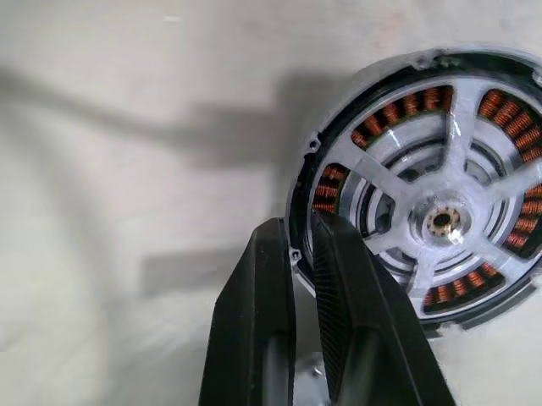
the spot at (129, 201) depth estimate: 0.120 m
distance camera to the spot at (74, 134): 0.112 m
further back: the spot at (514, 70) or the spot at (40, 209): The spot at (40, 209)
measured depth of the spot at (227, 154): 0.122 m
